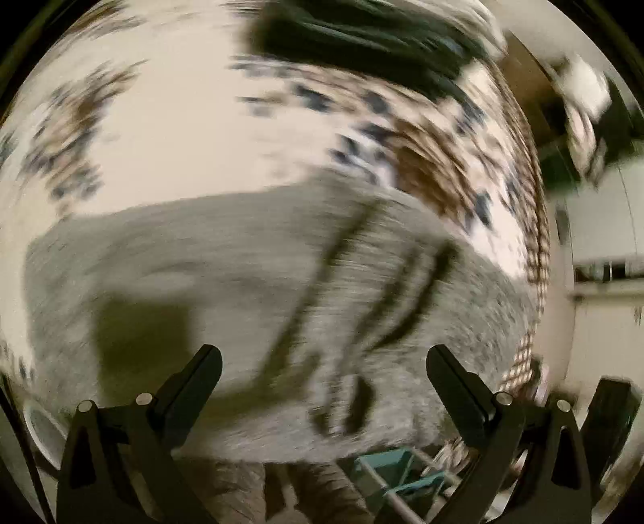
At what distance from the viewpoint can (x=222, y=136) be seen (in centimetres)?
18.4

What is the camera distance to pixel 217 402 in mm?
167

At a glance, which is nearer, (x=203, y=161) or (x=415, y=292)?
(x=203, y=161)

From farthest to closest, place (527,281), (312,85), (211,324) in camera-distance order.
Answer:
(527,281) → (312,85) → (211,324)

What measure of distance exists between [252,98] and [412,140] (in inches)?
7.21

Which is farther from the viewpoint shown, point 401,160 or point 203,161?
point 401,160

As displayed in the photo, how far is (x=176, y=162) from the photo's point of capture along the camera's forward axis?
171 mm

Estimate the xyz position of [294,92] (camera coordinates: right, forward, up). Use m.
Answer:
(-0.030, 0.206, 0.185)

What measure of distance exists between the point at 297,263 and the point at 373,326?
0.273ft

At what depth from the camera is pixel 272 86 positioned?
199 mm

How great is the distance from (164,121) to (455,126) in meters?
0.364

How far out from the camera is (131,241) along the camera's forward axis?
0.505 feet

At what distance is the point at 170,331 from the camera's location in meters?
0.164

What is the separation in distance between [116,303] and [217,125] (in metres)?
0.178

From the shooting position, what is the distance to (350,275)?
0.206m

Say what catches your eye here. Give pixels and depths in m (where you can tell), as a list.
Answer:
- fluffy grey pants (250, 282): 0.186 m
- dark garment (362, 36)
- teal rack (386, 475)

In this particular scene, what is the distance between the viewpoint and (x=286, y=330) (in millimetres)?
190

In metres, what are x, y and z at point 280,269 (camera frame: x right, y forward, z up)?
(-0.034, 0.193, 0.002)
